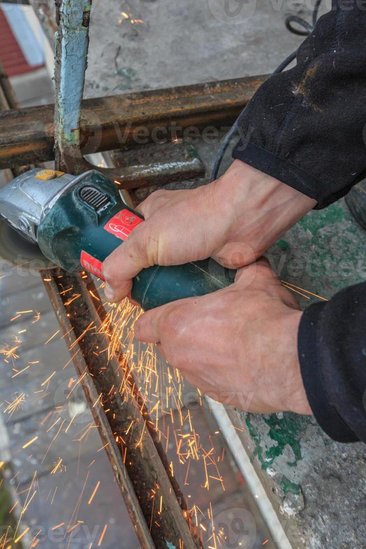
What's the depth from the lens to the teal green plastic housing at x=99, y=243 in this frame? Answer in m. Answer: 0.706 m, roughly.
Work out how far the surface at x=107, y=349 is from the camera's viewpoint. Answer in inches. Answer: The surface at x=107, y=349 sits about 29.6 in away.
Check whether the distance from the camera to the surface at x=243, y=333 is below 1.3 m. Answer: Yes.
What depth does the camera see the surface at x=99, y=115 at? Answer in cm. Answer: The camera is 81.5 cm from the surface at x=99, y=115.
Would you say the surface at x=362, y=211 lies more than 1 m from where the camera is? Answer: No.
